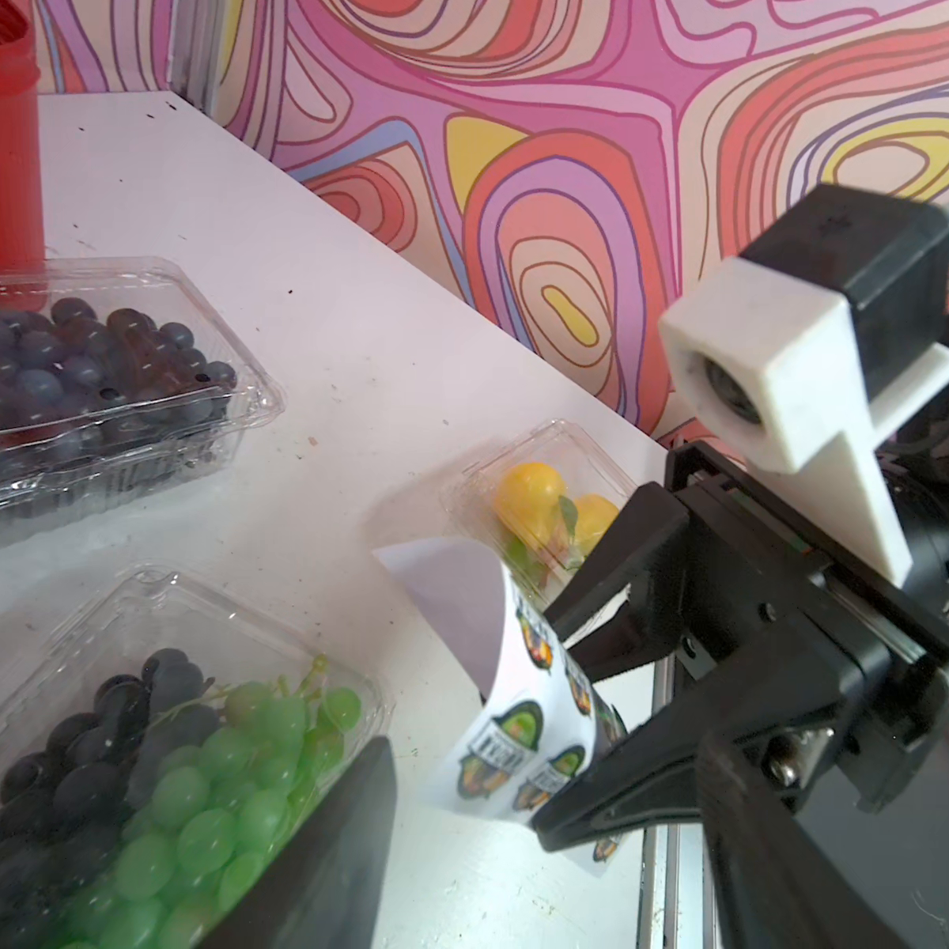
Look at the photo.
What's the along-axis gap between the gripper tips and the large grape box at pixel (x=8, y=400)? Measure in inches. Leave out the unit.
6.3
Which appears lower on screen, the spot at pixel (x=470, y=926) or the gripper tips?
The spot at pixel (x=470, y=926)
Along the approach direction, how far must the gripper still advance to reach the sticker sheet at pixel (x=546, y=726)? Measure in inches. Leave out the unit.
0.5
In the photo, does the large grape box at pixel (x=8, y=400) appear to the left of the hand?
Yes
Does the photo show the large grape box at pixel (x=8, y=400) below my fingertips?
No
